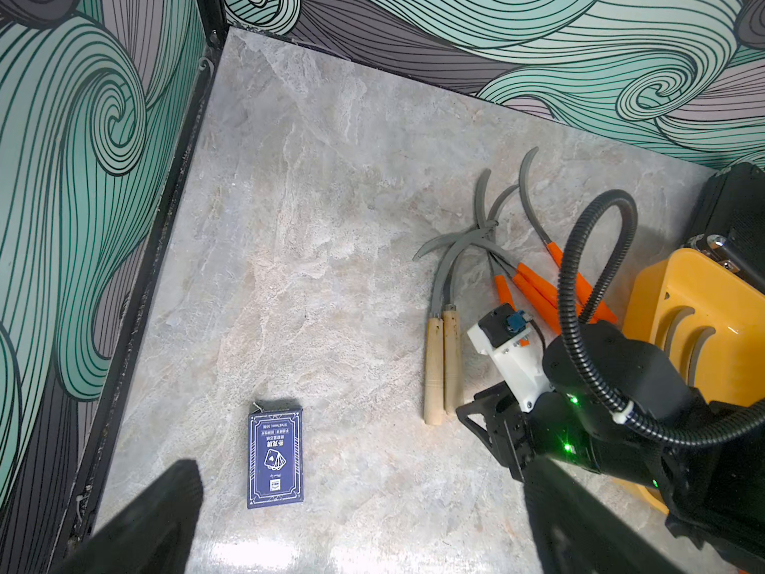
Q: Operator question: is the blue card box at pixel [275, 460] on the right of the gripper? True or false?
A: False.
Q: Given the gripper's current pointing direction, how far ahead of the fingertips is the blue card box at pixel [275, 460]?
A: Approximately 0.188 meters.
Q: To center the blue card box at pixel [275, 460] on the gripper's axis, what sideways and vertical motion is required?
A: Left: 0.096 meters, down: 0.250 meters.
